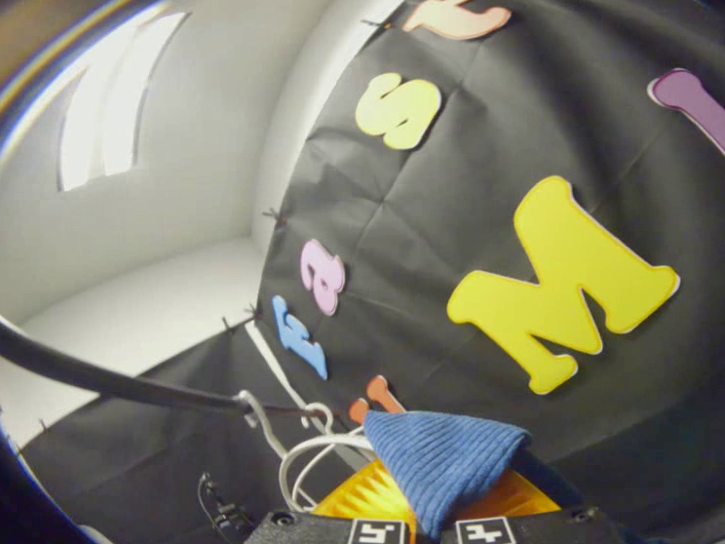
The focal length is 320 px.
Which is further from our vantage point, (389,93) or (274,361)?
(274,361)

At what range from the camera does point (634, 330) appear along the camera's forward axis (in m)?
0.34

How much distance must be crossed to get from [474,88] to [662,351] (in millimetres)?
655

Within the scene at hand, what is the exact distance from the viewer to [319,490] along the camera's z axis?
2.816 ft

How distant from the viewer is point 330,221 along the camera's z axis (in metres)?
0.92

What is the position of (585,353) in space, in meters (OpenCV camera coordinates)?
(0.368, 0.149, 0.409)

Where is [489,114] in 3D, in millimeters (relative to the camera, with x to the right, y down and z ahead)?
(218, -353, 495)

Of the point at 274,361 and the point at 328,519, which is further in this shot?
the point at 274,361

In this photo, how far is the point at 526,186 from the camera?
1.525 ft

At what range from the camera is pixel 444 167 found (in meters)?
0.60

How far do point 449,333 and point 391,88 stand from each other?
697 mm

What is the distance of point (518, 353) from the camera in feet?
1.66

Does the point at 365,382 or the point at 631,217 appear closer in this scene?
the point at 631,217

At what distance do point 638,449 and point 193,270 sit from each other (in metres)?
2.85

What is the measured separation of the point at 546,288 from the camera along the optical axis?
453 mm

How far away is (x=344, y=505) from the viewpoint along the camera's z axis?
77 millimetres

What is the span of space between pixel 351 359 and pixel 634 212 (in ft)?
2.78
